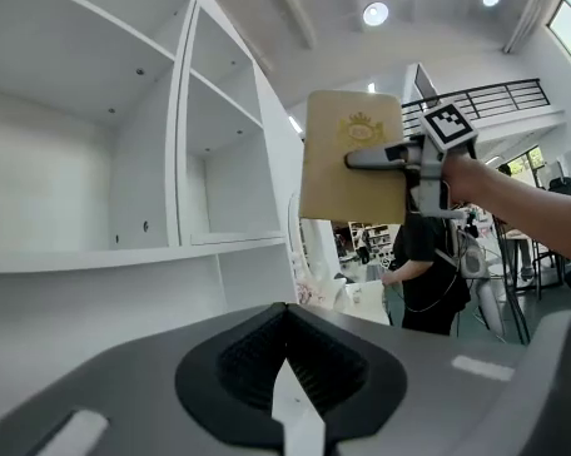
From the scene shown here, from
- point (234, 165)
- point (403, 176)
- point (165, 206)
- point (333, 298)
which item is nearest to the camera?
point (165, 206)

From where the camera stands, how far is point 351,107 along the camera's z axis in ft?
0.853

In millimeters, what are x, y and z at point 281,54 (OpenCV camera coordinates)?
(-79, -3652, 3090)

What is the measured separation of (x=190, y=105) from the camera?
33.0cm

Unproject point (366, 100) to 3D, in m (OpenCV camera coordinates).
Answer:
(0.131, -0.203, 0.254)

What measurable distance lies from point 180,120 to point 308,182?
209 mm

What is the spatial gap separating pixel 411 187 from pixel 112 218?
0.512m

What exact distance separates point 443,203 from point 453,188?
0.028 metres

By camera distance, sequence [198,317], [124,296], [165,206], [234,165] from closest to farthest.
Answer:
[165,206], [124,296], [198,317], [234,165]

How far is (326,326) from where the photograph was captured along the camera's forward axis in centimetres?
8.2

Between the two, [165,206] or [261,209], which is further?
[261,209]

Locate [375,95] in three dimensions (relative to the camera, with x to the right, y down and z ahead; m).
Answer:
(0.146, -0.211, 0.248)

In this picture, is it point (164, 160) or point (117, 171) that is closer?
point (164, 160)

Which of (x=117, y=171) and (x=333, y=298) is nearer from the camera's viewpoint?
(x=117, y=171)

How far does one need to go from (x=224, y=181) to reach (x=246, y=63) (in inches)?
16.84

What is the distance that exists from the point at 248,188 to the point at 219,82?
451 mm

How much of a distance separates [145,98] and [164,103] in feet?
0.305

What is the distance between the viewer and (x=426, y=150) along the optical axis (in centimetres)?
20.1

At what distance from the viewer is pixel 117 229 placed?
267 millimetres

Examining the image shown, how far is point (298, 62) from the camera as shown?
323.3 centimetres

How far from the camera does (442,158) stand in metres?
0.191

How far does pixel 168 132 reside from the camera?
210 millimetres

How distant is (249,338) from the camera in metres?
0.077
